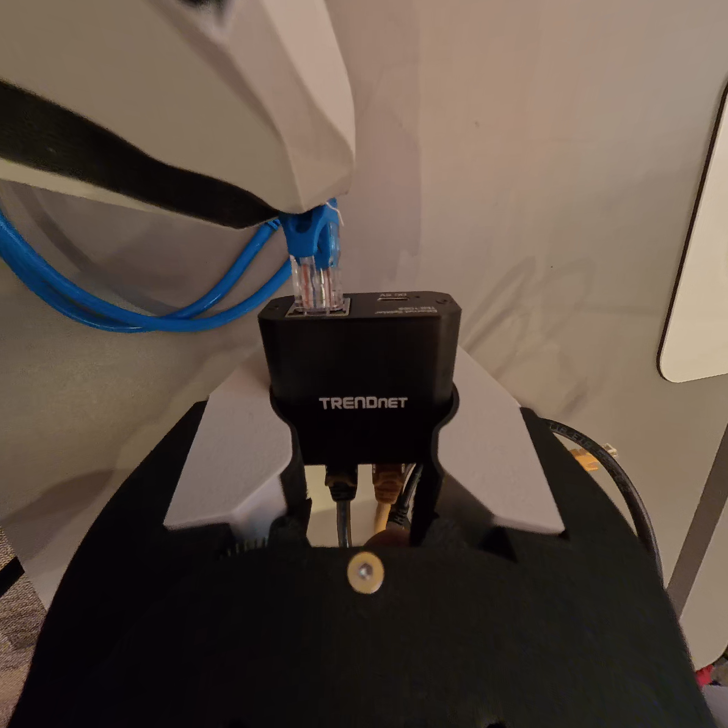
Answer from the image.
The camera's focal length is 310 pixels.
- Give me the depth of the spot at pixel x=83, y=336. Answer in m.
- Around 0.149 meters.
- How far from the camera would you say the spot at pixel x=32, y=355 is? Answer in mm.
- The depth is 146 millimeters.
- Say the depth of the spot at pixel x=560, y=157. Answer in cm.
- I'd estimate 18.3 centimeters.
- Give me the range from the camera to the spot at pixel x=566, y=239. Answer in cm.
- 20.0 centimeters or so.
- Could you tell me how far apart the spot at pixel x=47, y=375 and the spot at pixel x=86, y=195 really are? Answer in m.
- approx 0.141 meters
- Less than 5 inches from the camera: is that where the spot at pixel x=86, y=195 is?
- yes
